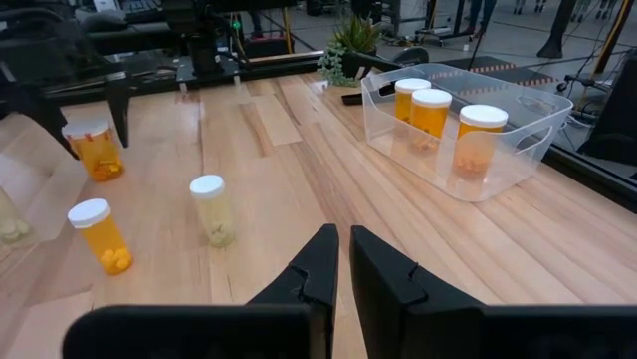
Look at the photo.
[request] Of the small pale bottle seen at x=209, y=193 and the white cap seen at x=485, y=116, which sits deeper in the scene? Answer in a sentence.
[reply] Of the small pale bottle seen at x=209, y=193 and the white cap seen at x=485, y=116, the camera is farther from the white cap.
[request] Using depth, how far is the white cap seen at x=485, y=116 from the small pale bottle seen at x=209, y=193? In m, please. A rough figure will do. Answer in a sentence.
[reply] The real-world distance between the white cap seen at x=485, y=116 and the small pale bottle seen at x=209, y=193 is approximately 0.28 m.
